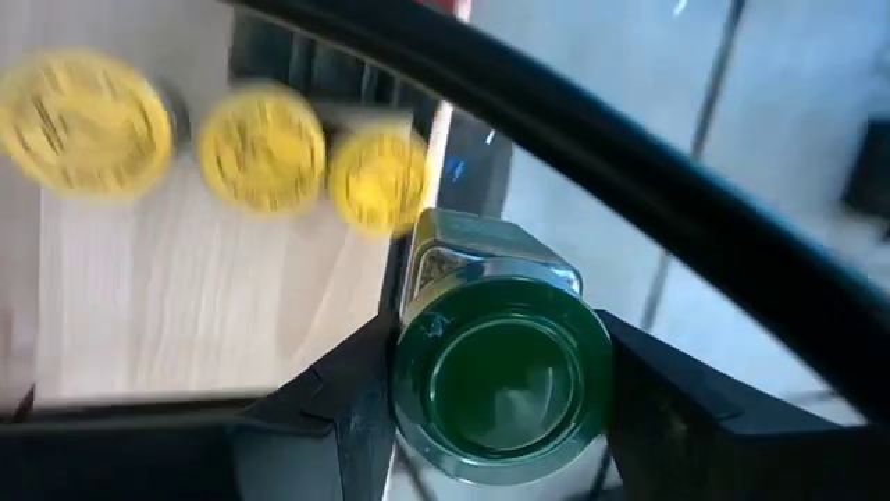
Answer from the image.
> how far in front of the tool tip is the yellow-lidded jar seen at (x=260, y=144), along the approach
About 3.3 inches, forward only.
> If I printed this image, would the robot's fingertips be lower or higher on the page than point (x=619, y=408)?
The robot's fingertips are higher in the image.
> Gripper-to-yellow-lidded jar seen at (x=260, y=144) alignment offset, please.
Shift it 3.4 inches left and 1.4 inches up.
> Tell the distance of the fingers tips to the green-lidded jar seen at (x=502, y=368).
Close to 0.9 inches.
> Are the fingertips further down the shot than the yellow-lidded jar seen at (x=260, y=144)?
Yes.
